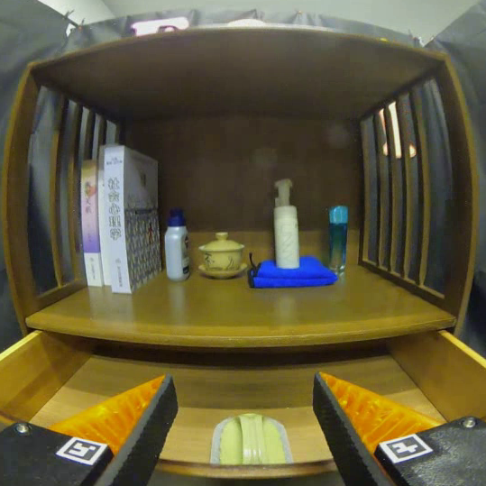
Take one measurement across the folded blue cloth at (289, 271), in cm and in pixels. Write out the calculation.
Physical span ≈ 13.1 cm
Endpoints: (249, 275), (329, 269)
Span in the image = √((329 - 249)² + (275 - 269)²) = 80 px
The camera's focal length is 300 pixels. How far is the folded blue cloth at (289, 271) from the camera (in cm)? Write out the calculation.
Distance = focal length · physical span / span in the image = 300 · 13.1 / 80 = 49.1 cm
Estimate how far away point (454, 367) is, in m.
0.239
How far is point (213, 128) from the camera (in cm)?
56.9
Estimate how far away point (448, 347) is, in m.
0.259
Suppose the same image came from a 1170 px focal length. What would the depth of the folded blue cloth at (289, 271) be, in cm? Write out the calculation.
Distance = focal length · physical span / span in the image = 1170 · 13.1 / 80 = 191.6 cm
